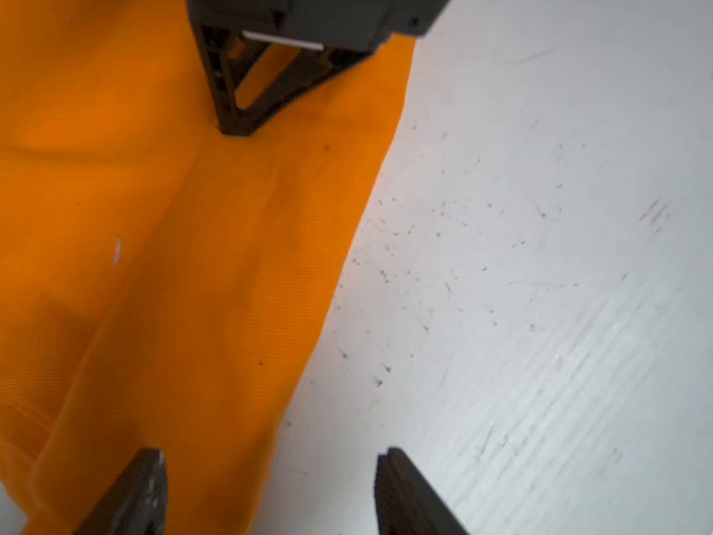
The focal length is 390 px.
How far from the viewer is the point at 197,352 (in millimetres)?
147

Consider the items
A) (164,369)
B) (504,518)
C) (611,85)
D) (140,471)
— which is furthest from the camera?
(611,85)

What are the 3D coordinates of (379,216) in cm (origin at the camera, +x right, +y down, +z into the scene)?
(0.9, -2.2, 18.3)

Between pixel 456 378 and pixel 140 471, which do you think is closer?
pixel 140 471

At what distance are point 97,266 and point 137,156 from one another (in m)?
0.05

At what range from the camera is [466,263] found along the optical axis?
18.0 cm

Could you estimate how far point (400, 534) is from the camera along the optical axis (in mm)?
90

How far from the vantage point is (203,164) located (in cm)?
16.6

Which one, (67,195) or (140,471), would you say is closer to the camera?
(140,471)

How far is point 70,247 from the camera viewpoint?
6.48 inches

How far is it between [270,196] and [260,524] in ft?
0.42

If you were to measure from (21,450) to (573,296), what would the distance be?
238 mm

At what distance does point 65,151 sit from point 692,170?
0.28 m

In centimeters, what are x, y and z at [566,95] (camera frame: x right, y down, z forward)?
(8.9, -7.1, 19.1)

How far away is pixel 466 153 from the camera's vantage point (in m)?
0.19

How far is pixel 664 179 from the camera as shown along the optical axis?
7.30 inches

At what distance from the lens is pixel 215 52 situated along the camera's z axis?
12.1 centimetres

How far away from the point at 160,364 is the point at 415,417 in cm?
10.4

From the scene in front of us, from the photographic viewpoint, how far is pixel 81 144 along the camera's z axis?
0.17m

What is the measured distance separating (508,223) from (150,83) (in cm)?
17.9

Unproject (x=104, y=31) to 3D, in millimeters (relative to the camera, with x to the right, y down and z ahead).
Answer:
(-135, -119, 181)

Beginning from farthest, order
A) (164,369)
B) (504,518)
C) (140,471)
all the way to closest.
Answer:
(504,518), (164,369), (140,471)
